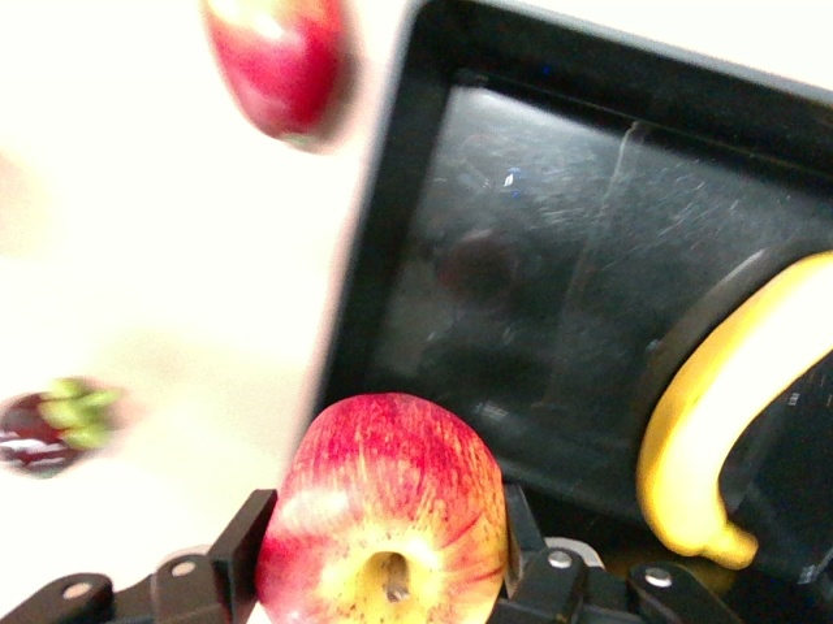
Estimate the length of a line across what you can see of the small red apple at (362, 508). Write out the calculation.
Actual span ≈ 6.3 cm
Edge pixels: (276, 508), (504, 508)
Apparent span = 504 − 276 = 228 px
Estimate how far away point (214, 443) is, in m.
0.36
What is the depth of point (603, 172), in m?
0.26
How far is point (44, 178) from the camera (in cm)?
31.5
